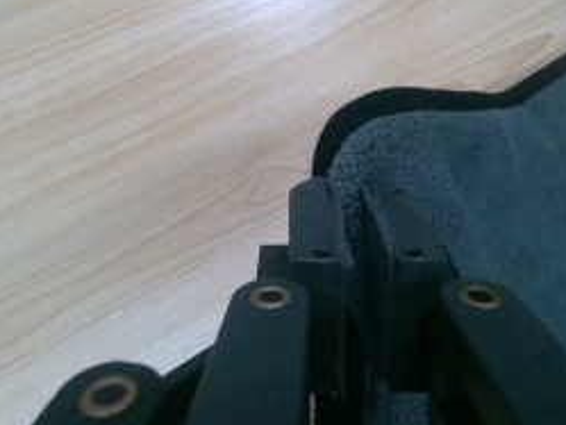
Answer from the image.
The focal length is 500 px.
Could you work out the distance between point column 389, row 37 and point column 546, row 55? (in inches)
3.5 in
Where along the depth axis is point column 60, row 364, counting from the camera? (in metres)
0.182 m
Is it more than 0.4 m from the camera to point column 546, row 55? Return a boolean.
false
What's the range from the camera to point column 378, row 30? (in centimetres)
26.4 cm
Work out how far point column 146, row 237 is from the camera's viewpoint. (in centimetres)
20.5 cm
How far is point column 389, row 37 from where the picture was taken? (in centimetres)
26.2 cm
